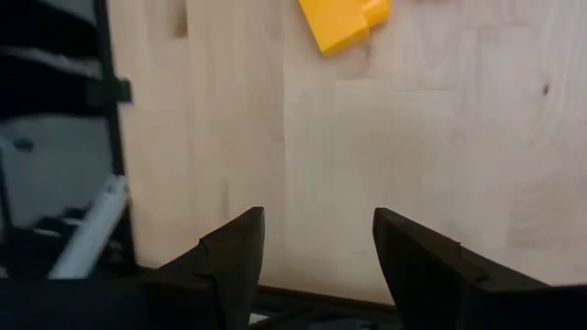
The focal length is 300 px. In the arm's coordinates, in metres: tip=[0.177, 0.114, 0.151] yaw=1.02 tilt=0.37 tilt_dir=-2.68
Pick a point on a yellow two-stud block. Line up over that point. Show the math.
Yellow two-stud block: pixel (341, 18)
Going straight down, the gripper lands at: (364, 160)
Error right in the picture ≈ -0.017 m
Error up in the picture ≈ 0.107 m
Picture right, in the arm's axes = (cos(yaw), sin(yaw)) = (cos(1.02), sin(1.02)) = (0.523, 0.852)
Picture up, in the arm's axes = (-sin(yaw), cos(yaw)) = (-0.852, 0.523)
Move = error right * picture right + error up * picture up = -0.017 * (0.523, 0.852) + 0.107 * (-0.852, 0.523) = (-0.100, 0.041) m
Goal = tip + move = (0.177, 0.114) + (-0.100, 0.041) = (0.077, 0.155) m
Length of the move = sqrt((-0.100)^2 + 0.041^2) = 0.108 m
Lined up already (within 0.02 m)? 0.108 >= 0.02, so no
